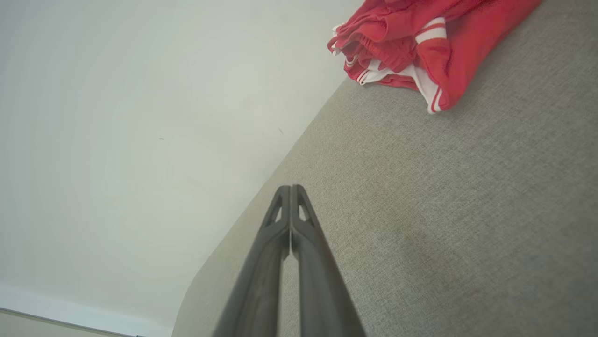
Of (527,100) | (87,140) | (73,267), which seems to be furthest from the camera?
(73,267)

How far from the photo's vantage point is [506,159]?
0.143m

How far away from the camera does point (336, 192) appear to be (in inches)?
11.19

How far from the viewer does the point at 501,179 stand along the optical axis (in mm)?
140

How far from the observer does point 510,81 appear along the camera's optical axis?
0.163m

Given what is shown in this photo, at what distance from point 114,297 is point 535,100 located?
1210mm

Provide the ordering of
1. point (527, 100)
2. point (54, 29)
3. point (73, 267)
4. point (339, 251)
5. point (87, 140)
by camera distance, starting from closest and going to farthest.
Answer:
point (527, 100) → point (339, 251) → point (54, 29) → point (87, 140) → point (73, 267)

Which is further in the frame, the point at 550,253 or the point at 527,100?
the point at 527,100

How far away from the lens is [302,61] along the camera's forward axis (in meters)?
0.519

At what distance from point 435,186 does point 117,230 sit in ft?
2.839

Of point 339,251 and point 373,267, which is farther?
point 339,251

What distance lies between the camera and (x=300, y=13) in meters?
0.475

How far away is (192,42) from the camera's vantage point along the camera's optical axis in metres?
0.484

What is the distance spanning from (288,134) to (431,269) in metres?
0.504

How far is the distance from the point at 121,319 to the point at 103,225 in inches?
19.74

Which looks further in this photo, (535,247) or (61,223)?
(61,223)

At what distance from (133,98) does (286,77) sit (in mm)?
363

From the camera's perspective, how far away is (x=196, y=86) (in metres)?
0.526

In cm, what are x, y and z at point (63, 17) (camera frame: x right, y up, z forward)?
(-48.0, 34.6, 43.1)

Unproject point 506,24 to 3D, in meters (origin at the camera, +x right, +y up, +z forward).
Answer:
(0.162, 0.126, 0.166)

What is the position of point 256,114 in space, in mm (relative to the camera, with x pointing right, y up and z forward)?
(-106, 179, 569)

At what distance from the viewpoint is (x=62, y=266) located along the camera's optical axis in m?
0.748

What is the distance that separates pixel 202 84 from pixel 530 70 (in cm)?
55.9
